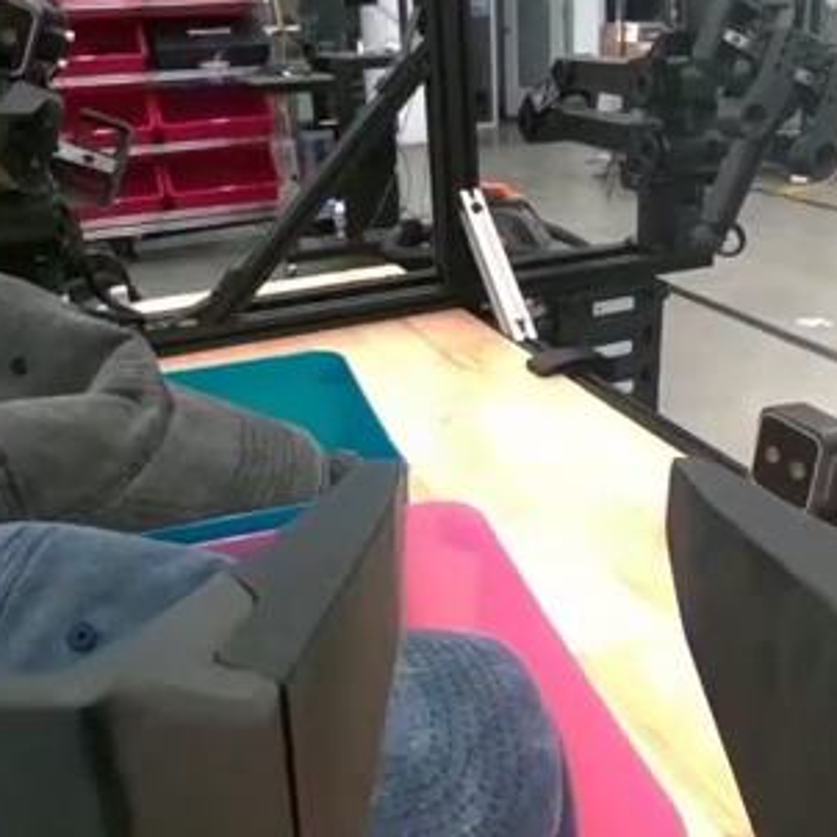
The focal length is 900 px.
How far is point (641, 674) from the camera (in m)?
0.357
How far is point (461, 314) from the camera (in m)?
0.821
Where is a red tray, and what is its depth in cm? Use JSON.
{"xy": [225, 175], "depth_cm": 375.3}
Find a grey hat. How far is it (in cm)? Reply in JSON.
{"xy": [18, 422], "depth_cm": 34.2}
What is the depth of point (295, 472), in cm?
41.6
